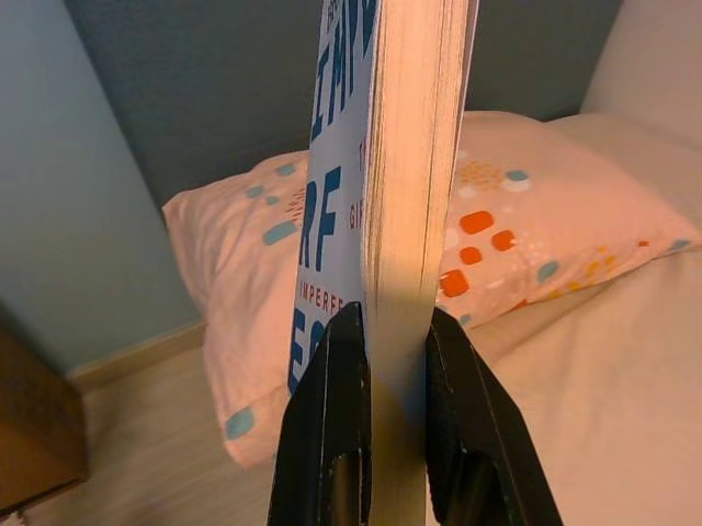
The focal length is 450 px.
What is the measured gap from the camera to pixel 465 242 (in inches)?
18.60

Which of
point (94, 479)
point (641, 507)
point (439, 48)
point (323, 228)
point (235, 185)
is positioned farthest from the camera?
point (94, 479)

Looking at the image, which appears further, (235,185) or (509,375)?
(235,185)

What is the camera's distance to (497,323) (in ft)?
1.755

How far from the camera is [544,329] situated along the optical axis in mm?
528

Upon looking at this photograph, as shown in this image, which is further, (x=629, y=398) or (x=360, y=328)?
(x=629, y=398)

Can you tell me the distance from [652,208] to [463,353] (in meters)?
0.605

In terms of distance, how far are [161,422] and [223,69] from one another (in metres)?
0.711

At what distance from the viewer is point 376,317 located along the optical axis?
0.267 ft

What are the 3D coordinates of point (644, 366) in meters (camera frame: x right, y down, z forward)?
(0.310, 0.115, 0.480)

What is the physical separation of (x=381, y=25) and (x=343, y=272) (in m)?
0.070

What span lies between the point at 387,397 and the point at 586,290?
0.562 meters

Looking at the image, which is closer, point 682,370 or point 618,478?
point 618,478

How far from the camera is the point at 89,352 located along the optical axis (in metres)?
0.908

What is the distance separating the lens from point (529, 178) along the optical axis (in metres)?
0.528

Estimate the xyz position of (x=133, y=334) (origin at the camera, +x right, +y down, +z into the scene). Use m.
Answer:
(-0.455, 0.159, 0.937)

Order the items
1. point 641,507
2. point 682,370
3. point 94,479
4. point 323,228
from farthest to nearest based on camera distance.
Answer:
point 94,479, point 682,370, point 641,507, point 323,228

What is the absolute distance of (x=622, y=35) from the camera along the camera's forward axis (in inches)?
34.22

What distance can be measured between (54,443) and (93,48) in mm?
668

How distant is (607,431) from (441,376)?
441mm

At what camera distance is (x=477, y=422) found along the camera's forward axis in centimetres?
6.9

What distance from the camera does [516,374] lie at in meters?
0.486

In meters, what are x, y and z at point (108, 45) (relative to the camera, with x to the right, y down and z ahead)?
(-0.262, -0.228, 0.484)
